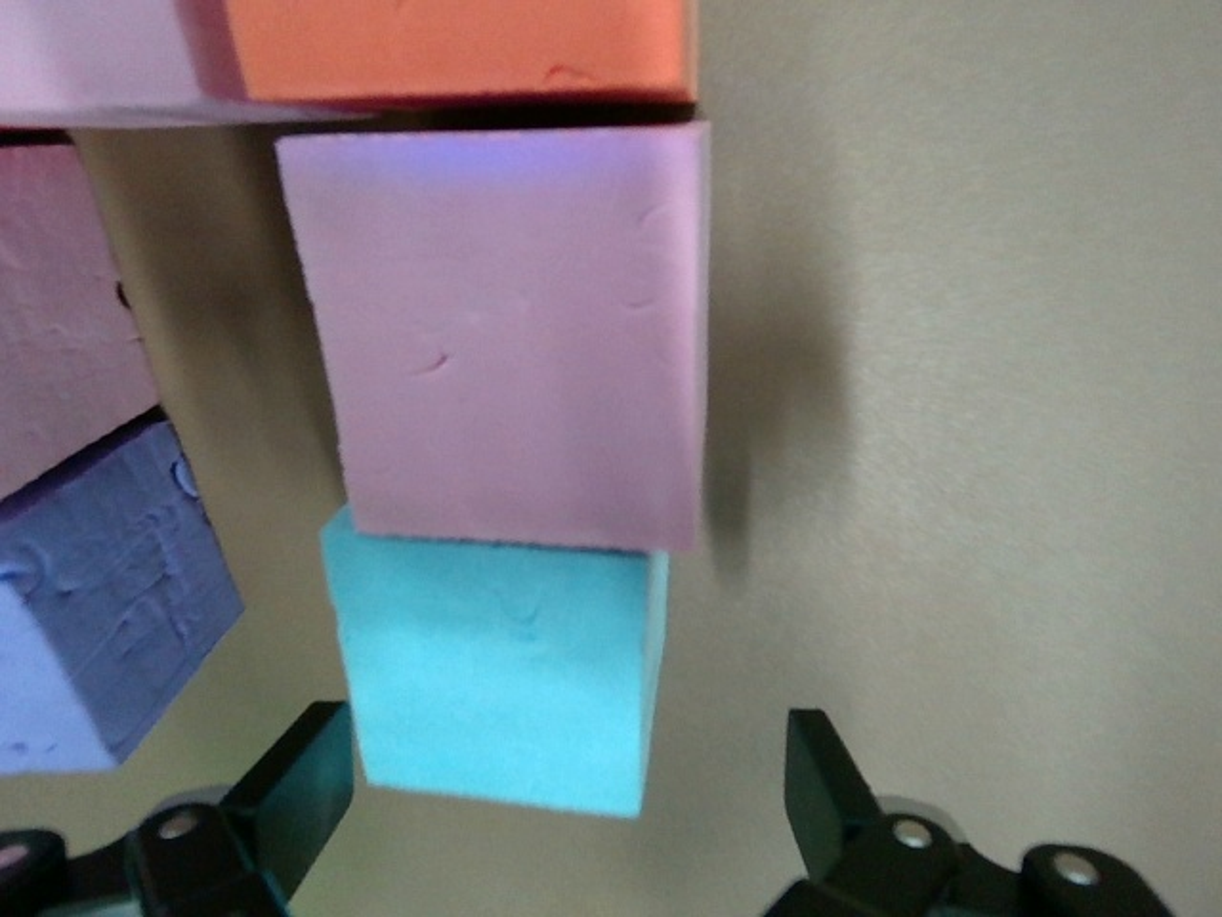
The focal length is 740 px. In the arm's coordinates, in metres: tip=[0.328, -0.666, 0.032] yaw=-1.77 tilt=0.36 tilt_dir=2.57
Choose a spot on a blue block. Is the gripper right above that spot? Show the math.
Blue block: at (501, 669)
Where the gripper would land: (570, 746)
Offset right in the picture ≈ -0.009 m
Offset up in the picture ≈ 0.034 m
Picture right, in the arm's axes = (cos(yaw), sin(yaw)) = (cos(-1.77), sin(-1.77)) = (-0.198, -0.980)
Picture up, in the arm's axes = (-sin(yaw), cos(yaw)) = (0.980, -0.198)
Move = offset right * picture right + offset up * picture up = -0.009 * (-0.198, -0.980) + 0.034 * (0.980, -0.198) = (0.035, 0.002) m
Target = tip + move = (0.328, -0.666) + (0.035, 0.002) = (0.363, -0.664) m
Length of the move = sqrt(0.035^2 + 0.002^2) = 0.035 m
Lined up (within 0.02 m)? 0.035 >= 0.02, so no
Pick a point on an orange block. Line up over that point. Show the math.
Orange block: at (461, 48)
Where the gripper would land: (570, 746)
Offset right in the picture ≈ -0.005 m
Offset up in the picture ≈ 0.135 m
Picture right, in the arm's axes = (cos(yaw), sin(yaw)) = (cos(-1.77), sin(-1.77)) = (-0.198, -0.980)
Picture up, in the arm's axes = (-sin(yaw), cos(yaw)) = (0.980, -0.198)
Move = offset right * picture right + offset up * picture up = -0.005 * (-0.198, -0.980) + 0.135 * (0.980, -0.198) = (0.133, -0.022) m
Target = tip + move = (0.328, -0.666) + (0.133, -0.022) = (0.461, -0.688) m
Length of the move = sqrt(0.133^2 + (-0.022)^2) = 0.135 m
Lined up before moving (within 0.02 m)? 0.135 >= 0.02, so no
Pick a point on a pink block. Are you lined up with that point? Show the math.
Pink block: at (501, 337)
Where the gripper would land: (570, 746)
Offset right in the picture ≈ -0.003 m
Offset up in the picture ≈ 0.096 m
Picture right, in the arm's axes = (cos(yaw), sin(yaw)) = (cos(-1.77), sin(-1.77)) = (-0.198, -0.980)
Picture up, in the arm's axes = (-sin(yaw), cos(yaw)) = (0.980, -0.198)
Move = offset right * picture right + offset up * picture up = -0.003 * (-0.198, -0.980) + 0.096 * (0.980, -0.198) = (0.095, -0.016) m
Target = tip + move = (0.328, -0.666) + (0.095, -0.016) = (0.423, -0.682) m
Length of the move = sqrt(0.095^2 + (-0.016)^2) = 0.096 m
Lined up (within 0.02 m)? 0.096 >= 0.02, so no
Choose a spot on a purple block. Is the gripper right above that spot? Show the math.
Purple block: at (96, 621)
Where the gripper would land: (570, 746)
Offset right in the picture ≈ -0.106 m
Offset up in the picture ≈ 0.028 m
Picture right, in the arm's axes = (cos(yaw), sin(yaw)) = (cos(-1.77), sin(-1.77)) = (-0.198, -0.980)
Picture up, in the arm's axes = (-sin(yaw), cos(yaw)) = (0.980, -0.198)
Move = offset right * picture right + offset up * picture up = -0.106 * (-0.198, -0.980) + 0.028 * (0.980, -0.198) = (0.048, 0.098) m
Target = tip + move = (0.328, -0.666) + (0.048, 0.098) = (0.376, -0.568) m
Length of the move = sqrt(0.048^2 + 0.098^2) = 0.109 m
Lined up (within 0.02 m)? 0.109 >= 0.02, so no
